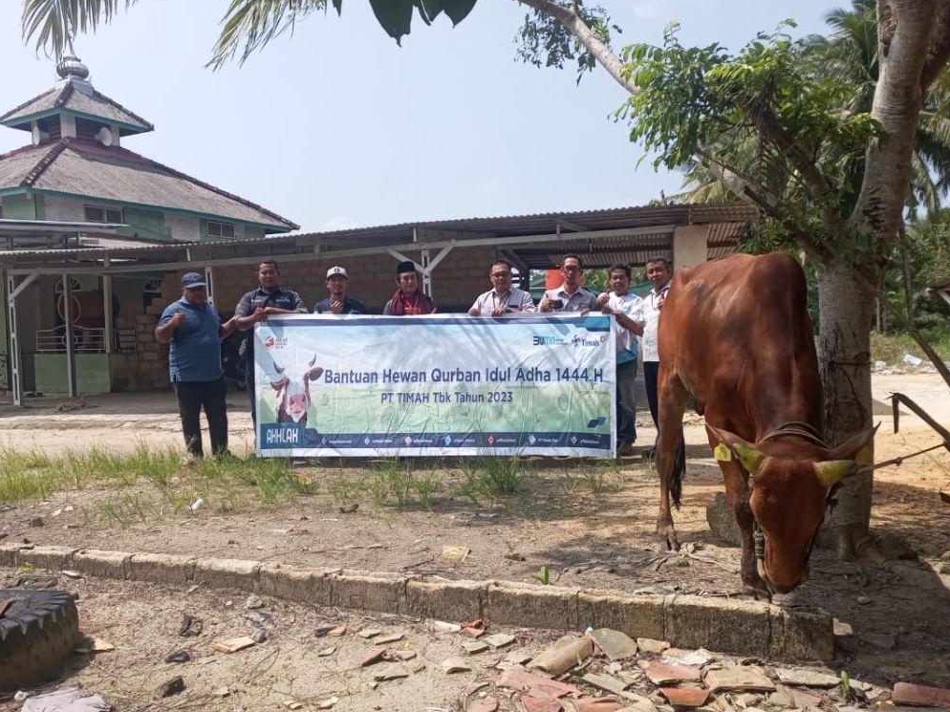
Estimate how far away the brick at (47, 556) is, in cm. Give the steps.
Opposite edges: (17, 557), (72, 557)
Physical span ≈ 32.1 cm
Span in the image = 72 − 17 = 55 px
Focal length ≈ 820 px
Distance = focal length × physical span / span in the image = 820 × 32.1 / 55 = 478.6 cm
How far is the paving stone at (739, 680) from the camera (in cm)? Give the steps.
Opposite edges: (703, 681), (773, 681)
Physical span ≈ 27.4 cm
Span in the image = 773 − 703 = 70 px
Distance = focal length × physical span / span in the image = 820 × 27.4 / 70 = 321.0 cm
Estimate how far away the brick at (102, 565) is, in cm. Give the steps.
Opposite edges: (73, 555), (128, 560)
Physical span ≈ 31.2 cm
Span in the image = √((128 − 73)² + (560 − 555)²) = 55 px
Distance = focal length × physical span / span in the image = 820 × 31.2 / 55 = 465.2 cm
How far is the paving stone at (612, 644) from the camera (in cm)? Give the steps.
Opposite edges: (587, 633), (637, 648)
Physical span ≈ 22.9 cm
Span in the image = √((637 − 587)² + (648 − 633)²) = 52 px
Distance = focal length × physical span / span in the image = 820 × 22.9 / 52 = 361.1 cm
